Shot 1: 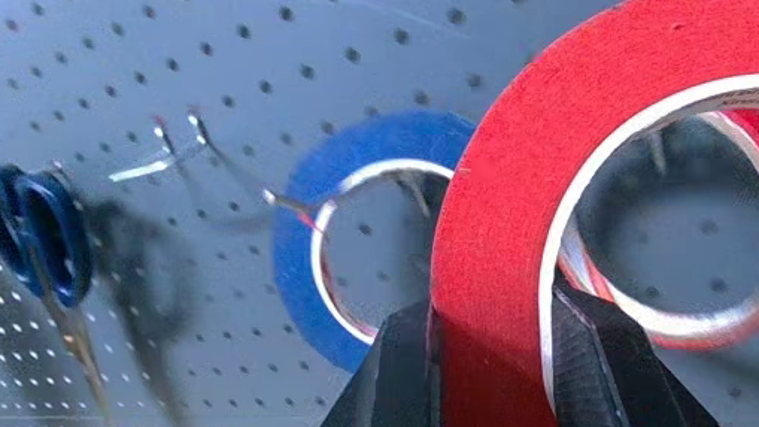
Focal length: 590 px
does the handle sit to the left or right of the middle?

left

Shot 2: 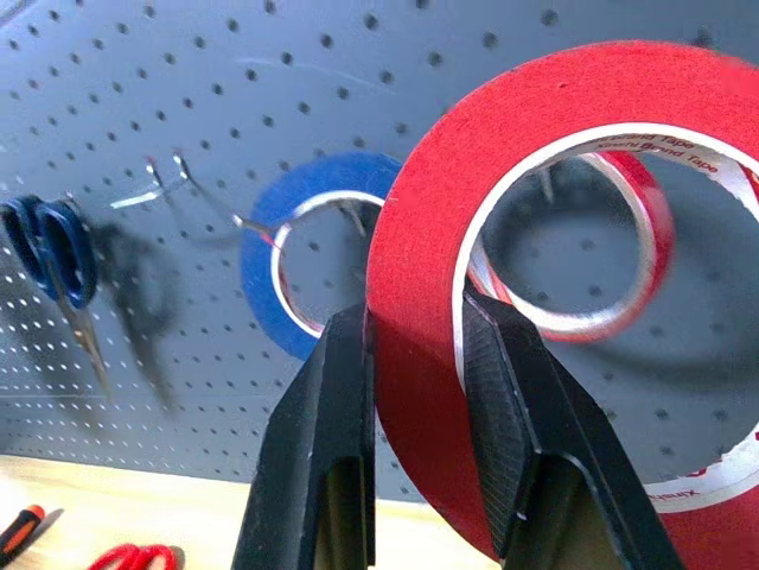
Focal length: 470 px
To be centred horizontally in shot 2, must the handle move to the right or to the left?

right

